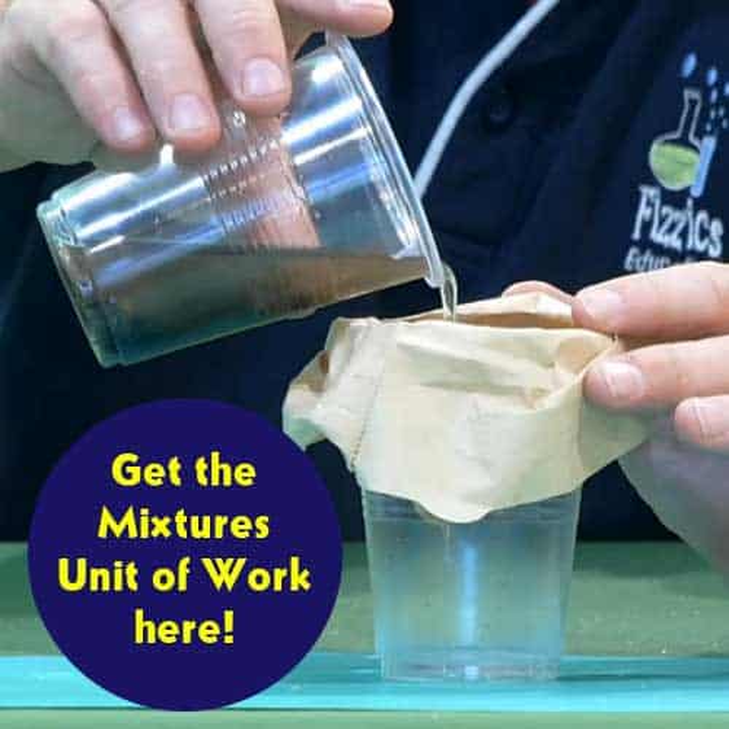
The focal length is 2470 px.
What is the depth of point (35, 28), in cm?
77.3
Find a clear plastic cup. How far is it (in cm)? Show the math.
Position in the image: (245, 223)
Endpoints: (70, 293), (403, 162)
Span in pixels = √((403 − 70)² + (293 − 162)²) = 358 px
Actual span ≈ 10.2 cm
Depth = focal length × actual span / span in pixels = 2470 × 10.2 / 358 = 70.4 cm
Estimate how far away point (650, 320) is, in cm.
70.7
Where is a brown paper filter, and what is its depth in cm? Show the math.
Position in the image: (462, 404)
Endpoints: (287, 401), (640, 422)
Span in pixels = √((640 − 287)² + (422 − 401)²) = 354 px
Actual span ≈ 9.5 cm
Depth = focal length × actual span / span in pixels = 2470 × 9.5 / 354 = 66.3 cm
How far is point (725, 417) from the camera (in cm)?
69.8
